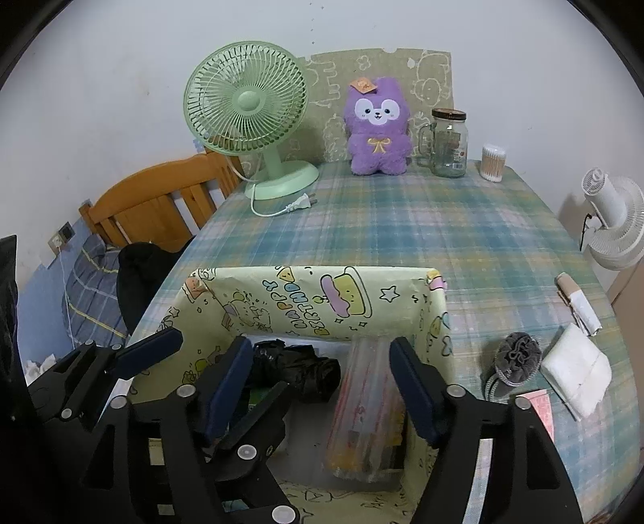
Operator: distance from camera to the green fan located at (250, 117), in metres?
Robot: ~0.328 m
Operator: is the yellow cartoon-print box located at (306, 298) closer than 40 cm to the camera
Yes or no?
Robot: yes
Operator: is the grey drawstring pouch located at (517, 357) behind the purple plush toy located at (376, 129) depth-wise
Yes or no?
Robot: no
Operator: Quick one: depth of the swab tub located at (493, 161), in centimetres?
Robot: ~37.5 cm
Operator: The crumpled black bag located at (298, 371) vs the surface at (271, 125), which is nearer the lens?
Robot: the crumpled black bag located at (298, 371)
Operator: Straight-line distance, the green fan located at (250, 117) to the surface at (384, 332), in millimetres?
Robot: ~369 mm
